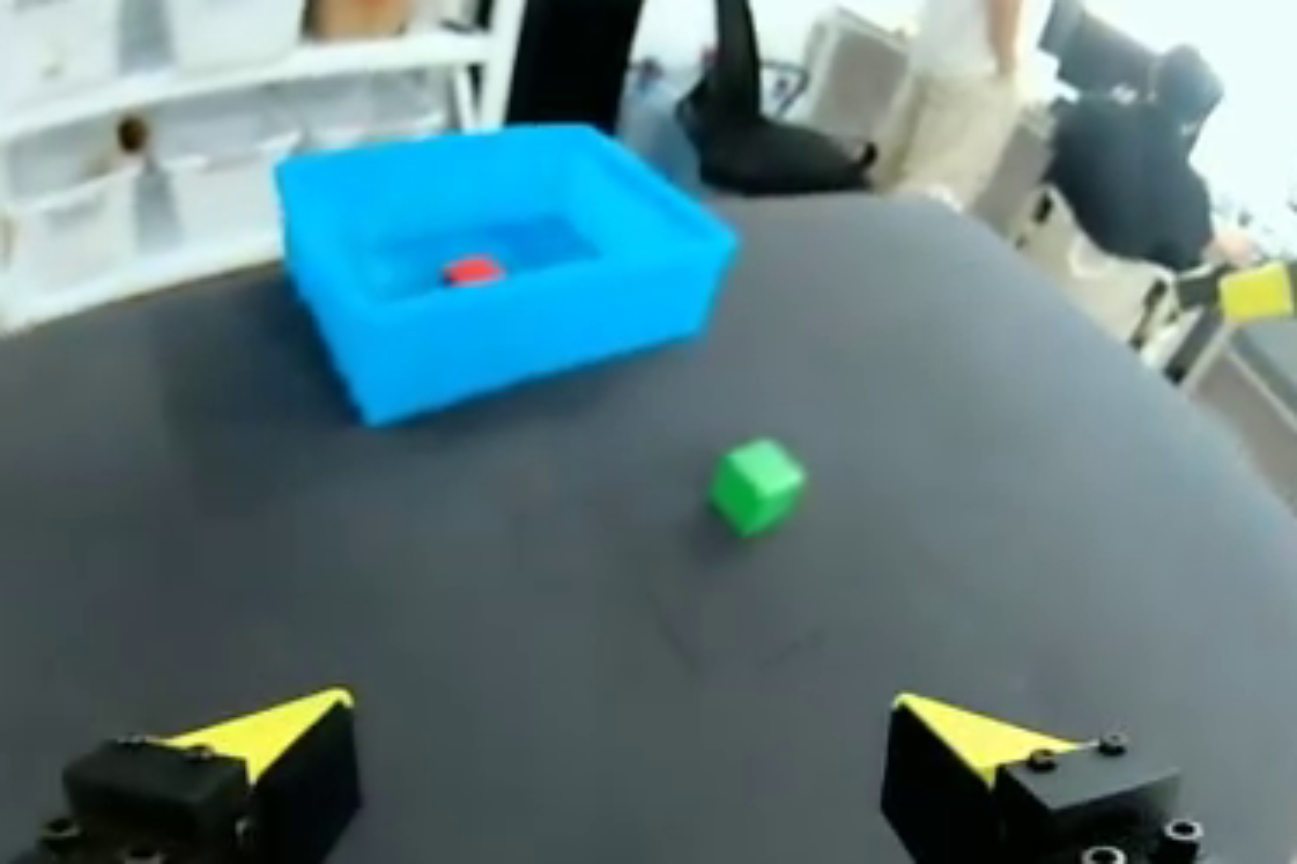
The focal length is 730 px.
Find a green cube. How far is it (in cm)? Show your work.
Location: (754, 487)
Endpoints: (725, 516), (786, 454)
Size in pixels = √((786 − 725)² + (516 − 454)²) = 87 px
Physical size ≈ 4.2 cm
Distance from the camera = focal length × physical size ÷ size in pixels = 730 × 4.2 ÷ 87 = 35.2 cm
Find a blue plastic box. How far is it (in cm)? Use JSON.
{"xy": [539, 324], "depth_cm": 36.7}
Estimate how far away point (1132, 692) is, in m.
0.329
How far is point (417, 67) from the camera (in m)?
1.624
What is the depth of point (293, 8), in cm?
104.7
